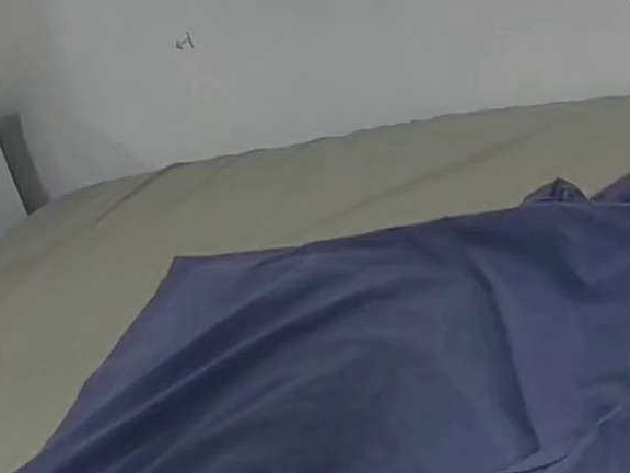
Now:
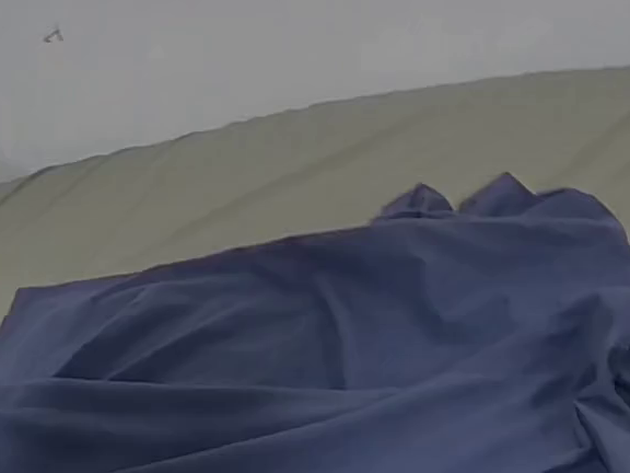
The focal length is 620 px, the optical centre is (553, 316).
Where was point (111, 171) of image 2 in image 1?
[244, 168]
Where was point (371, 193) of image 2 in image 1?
[514, 184]
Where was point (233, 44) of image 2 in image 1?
[360, 58]
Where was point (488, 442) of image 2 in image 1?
out of view
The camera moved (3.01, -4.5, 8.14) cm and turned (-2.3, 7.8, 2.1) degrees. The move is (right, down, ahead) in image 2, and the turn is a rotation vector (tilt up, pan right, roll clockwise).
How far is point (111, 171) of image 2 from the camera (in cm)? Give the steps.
Match in image 1: (244, 168)
Lens distortion: too large to triangulate
Depth by eye ≈ 87.4 cm
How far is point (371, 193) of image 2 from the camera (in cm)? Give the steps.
Match in image 1: (514, 184)
Lens distortion: too large to triangulate
Depth by eye ≈ 62.6 cm
